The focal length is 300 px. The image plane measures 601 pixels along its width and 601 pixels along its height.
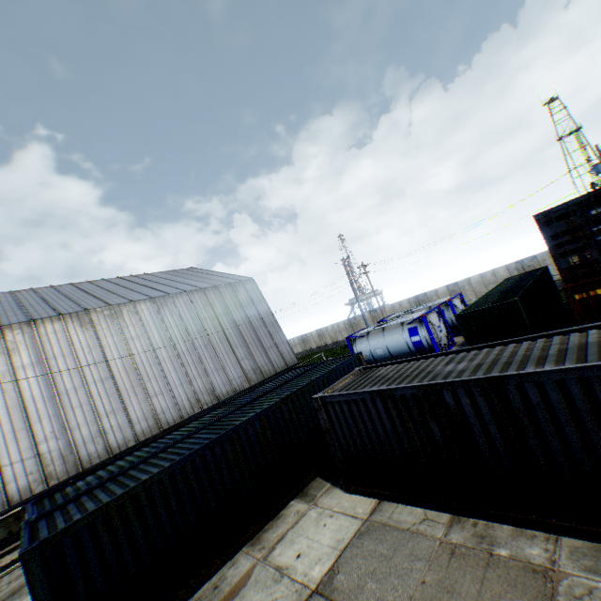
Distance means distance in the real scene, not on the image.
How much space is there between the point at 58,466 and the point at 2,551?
3.55 metres

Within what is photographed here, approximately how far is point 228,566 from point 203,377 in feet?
52.2

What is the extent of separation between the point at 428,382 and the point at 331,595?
4.66 meters

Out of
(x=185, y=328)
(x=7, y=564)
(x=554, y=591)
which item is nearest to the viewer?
(x=554, y=591)

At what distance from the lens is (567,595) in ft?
14.8

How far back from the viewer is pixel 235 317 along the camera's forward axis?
2717 centimetres

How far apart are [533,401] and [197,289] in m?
25.1

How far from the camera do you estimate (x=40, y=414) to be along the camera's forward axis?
54.7ft

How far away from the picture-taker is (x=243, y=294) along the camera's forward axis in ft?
95.6

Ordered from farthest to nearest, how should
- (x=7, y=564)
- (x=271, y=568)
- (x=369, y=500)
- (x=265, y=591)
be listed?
1. (x=7, y=564)
2. (x=369, y=500)
3. (x=271, y=568)
4. (x=265, y=591)

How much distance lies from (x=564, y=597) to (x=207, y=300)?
1005 inches

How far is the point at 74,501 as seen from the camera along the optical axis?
825cm

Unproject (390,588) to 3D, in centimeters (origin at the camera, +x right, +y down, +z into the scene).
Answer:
(169, 541, 565)

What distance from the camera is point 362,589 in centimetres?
583

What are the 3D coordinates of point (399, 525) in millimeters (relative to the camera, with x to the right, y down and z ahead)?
(2327, 5283, 7059)

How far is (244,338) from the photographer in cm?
2659

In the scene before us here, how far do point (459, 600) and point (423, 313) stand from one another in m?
17.4

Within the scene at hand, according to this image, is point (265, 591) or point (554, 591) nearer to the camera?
point (554, 591)

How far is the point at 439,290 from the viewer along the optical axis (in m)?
35.0

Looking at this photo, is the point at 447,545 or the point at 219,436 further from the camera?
the point at 219,436

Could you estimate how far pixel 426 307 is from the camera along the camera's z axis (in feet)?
83.1

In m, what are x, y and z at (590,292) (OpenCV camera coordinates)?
(10.57, -0.29, 10.96)

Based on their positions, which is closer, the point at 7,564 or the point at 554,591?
the point at 554,591
